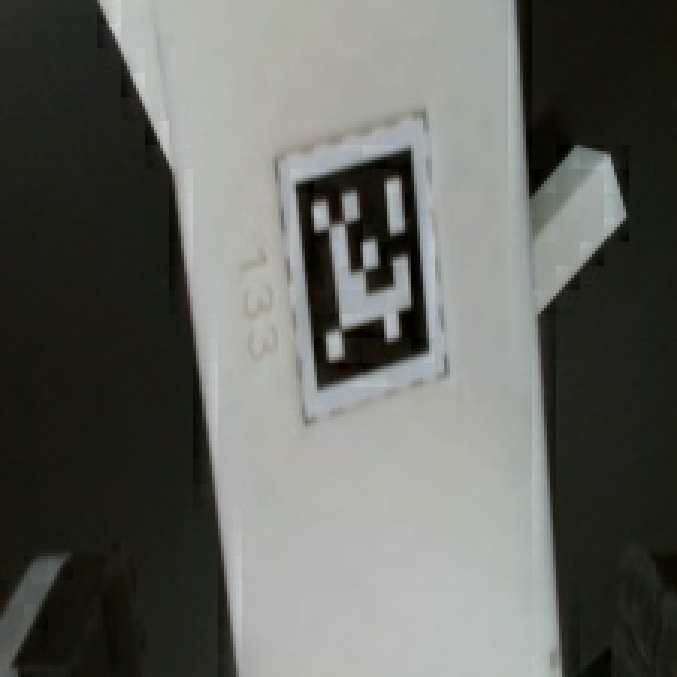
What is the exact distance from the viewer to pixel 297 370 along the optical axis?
7.8 cm

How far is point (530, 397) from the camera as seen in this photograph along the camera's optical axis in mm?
82

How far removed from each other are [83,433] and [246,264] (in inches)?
9.09

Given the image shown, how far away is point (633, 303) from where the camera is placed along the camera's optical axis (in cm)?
26.8

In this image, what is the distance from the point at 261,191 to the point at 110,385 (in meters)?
0.22

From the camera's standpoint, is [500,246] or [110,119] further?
[110,119]

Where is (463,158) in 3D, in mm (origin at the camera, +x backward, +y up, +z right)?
(-78, 16, 20)

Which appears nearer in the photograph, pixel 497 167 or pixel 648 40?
pixel 497 167

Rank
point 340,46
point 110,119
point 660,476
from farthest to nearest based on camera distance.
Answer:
point 660,476
point 110,119
point 340,46

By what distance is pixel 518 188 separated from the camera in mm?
79

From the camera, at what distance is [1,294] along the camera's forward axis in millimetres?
250

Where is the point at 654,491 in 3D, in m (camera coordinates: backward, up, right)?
(-0.288, -0.053, 0.187)

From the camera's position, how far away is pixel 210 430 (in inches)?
3.06

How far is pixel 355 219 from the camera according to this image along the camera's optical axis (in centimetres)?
7.7

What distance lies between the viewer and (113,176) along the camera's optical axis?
243 mm

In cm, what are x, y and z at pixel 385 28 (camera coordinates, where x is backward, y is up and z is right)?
(-7.6, 2.7, 0.7)

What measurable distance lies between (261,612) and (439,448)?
0.03 m

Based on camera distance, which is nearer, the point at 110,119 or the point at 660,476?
the point at 110,119

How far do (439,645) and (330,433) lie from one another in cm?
2.9

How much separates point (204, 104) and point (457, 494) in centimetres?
5.5

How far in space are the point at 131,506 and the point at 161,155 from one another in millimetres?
114

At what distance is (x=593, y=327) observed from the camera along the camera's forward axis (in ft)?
0.88

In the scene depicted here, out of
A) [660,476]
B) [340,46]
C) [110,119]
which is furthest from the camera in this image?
[660,476]
